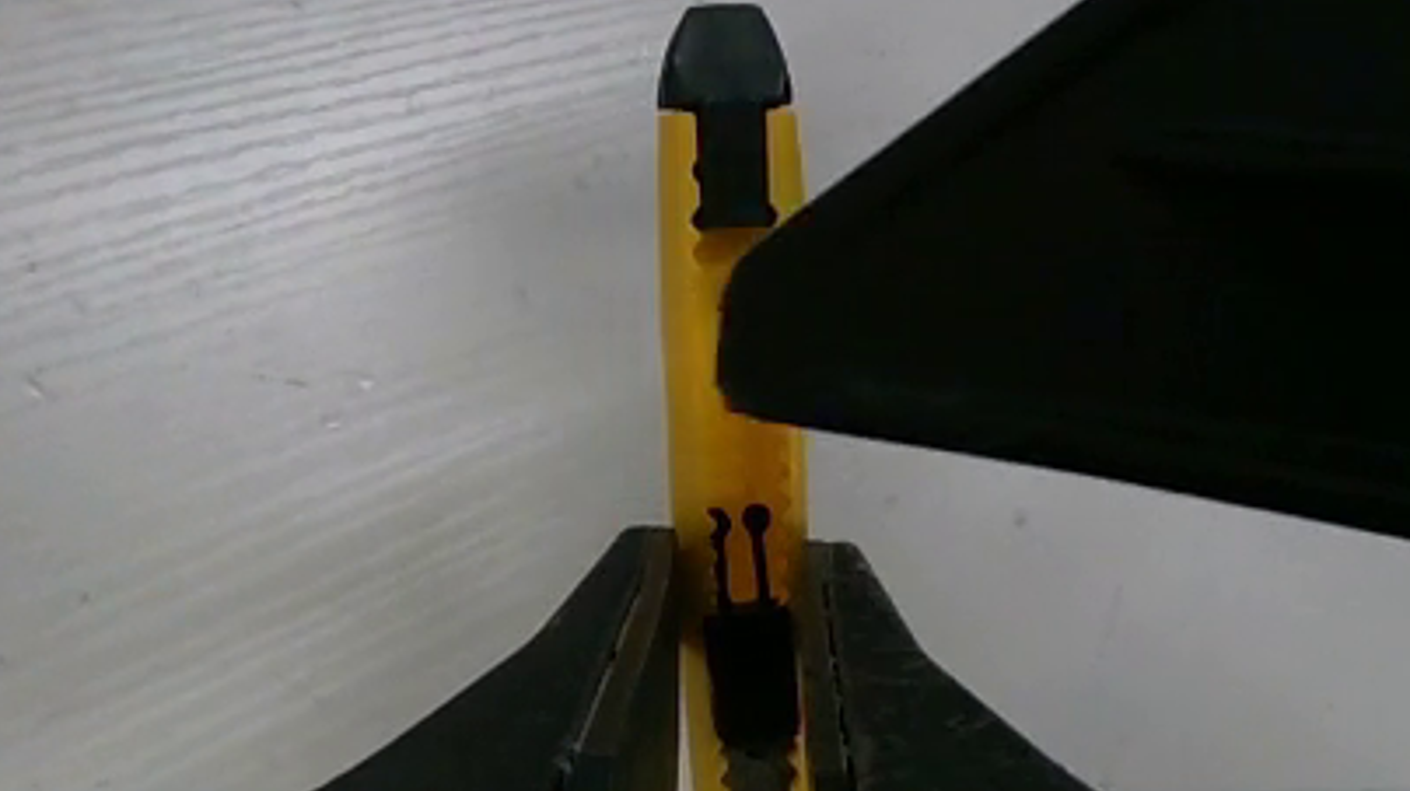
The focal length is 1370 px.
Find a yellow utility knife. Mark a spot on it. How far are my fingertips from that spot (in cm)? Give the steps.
Where the fingertips would meet: pixel (743, 564), depth ~ 14.9 cm
Yellow utility knife: pixel (729, 148), depth ~ 14.1 cm
Forward = object depth - fingertip depth = 14.1 - 14.9 = -0.8 cm
Right of the fingertips ~ -0.1 cm
Down from the fingertips ~ -4.4 cm
Straight-line distance = sqrt(forward**2 + right**2 + down**2) = sqrt((-0.8)**2 + (-0.1)**2 + (-4.4)**2) = 4.5 cm
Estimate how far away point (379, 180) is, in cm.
24.3
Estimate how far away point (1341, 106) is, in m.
0.093
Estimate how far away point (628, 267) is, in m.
0.266
